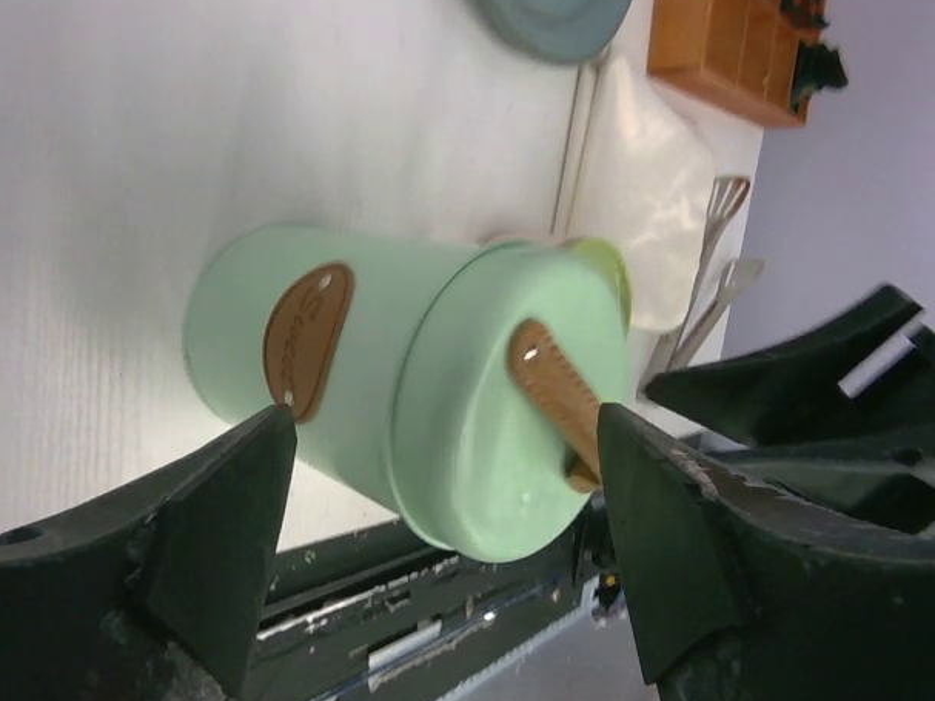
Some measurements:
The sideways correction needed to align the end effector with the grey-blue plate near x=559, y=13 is 0.077 metres to the right.
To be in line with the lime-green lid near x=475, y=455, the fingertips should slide 0.009 metres to the right.
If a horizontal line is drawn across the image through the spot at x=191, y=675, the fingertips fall above it.
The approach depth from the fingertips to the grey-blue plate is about 0.338 metres.
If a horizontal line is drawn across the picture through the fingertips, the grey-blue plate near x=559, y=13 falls above it.
